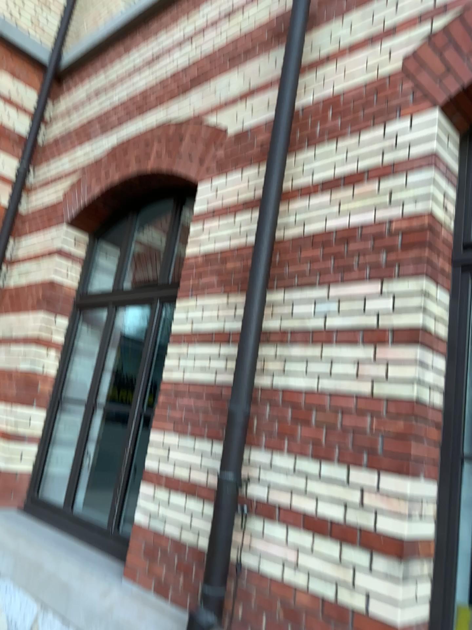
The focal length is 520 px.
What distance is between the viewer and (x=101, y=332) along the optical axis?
433 centimetres

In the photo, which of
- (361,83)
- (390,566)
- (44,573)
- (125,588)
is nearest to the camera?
(390,566)

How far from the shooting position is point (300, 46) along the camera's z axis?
10.1ft

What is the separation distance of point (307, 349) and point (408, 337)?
47cm

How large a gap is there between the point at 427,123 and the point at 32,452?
3.73m

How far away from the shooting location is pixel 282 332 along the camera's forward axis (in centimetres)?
253

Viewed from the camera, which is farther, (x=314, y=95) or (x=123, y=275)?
(x=123, y=275)

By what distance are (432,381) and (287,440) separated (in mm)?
680

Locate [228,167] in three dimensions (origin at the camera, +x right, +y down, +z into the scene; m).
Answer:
(-0.04, -0.88, 3.26)

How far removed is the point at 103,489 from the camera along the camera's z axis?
13.7 ft

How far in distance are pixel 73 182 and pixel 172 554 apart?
3.45 meters

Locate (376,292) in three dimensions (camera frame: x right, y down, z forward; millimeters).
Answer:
(611, -67, 2254)

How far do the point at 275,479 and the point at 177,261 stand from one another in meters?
1.95

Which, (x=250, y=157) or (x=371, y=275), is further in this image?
(x=250, y=157)

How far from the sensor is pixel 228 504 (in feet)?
7.72

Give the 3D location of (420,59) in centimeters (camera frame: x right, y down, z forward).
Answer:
(87, -117, 245)

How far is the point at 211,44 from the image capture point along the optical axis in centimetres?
388

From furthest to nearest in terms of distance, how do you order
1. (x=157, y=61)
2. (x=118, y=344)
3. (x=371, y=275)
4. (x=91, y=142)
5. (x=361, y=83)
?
(x=91, y=142) > (x=157, y=61) > (x=118, y=344) > (x=361, y=83) > (x=371, y=275)

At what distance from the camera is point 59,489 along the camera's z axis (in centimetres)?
429

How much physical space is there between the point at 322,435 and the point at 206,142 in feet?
7.17

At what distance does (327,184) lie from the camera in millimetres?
2635

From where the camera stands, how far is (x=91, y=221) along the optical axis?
4523mm

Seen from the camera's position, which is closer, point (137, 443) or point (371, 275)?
point (371, 275)
